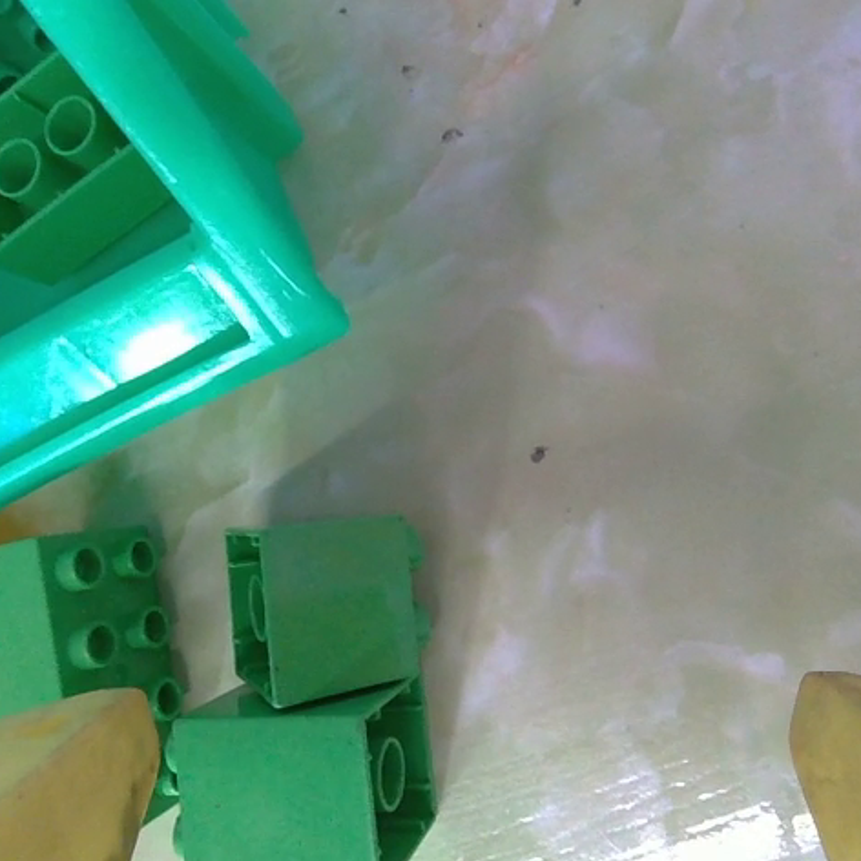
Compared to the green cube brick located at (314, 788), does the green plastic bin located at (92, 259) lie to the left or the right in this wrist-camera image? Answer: left
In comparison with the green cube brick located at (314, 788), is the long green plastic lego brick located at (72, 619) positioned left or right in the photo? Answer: left
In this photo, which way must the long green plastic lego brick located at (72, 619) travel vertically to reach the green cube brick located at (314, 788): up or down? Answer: down
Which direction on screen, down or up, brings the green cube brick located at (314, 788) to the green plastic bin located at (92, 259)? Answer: up
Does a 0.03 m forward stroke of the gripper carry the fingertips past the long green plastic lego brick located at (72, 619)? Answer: no
